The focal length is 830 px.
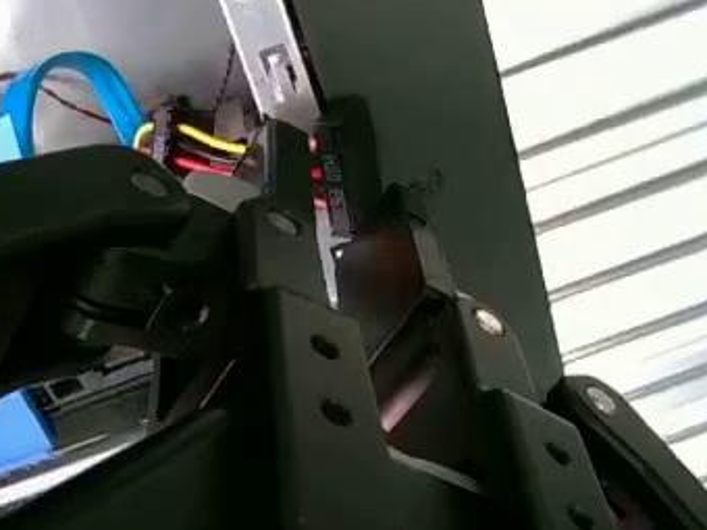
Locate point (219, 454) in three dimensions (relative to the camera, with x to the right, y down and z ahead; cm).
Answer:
(-1.3, 1.8, 8.0)

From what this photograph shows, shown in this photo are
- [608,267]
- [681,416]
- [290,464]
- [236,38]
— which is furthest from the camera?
[681,416]

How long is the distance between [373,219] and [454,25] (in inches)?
1.66

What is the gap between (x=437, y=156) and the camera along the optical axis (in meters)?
0.176

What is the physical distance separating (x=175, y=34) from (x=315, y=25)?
17.9cm

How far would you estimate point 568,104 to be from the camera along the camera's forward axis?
0.370 m

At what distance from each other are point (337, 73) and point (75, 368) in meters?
0.085

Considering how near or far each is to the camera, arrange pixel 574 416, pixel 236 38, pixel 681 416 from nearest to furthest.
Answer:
pixel 574 416 < pixel 236 38 < pixel 681 416

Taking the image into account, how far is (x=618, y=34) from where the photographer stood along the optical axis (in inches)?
14.08

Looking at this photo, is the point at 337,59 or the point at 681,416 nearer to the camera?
the point at 337,59

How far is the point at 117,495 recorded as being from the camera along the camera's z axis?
6.9 centimetres

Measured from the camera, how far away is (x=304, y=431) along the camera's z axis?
7.8 cm

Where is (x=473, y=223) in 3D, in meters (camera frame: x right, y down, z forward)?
(0.026, -0.009, 0.184)

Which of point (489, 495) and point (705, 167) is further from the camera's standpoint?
point (705, 167)

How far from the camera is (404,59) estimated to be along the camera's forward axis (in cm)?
16.4

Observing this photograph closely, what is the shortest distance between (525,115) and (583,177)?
1.75 inches

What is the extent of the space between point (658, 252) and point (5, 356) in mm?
374

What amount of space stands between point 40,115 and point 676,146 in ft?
0.926

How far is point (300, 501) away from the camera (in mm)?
70

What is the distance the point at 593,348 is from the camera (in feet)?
1.432

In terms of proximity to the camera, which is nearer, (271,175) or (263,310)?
(263,310)

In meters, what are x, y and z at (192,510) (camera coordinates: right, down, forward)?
(-0.014, 0.022, 0.072)

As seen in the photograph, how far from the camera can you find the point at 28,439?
205mm
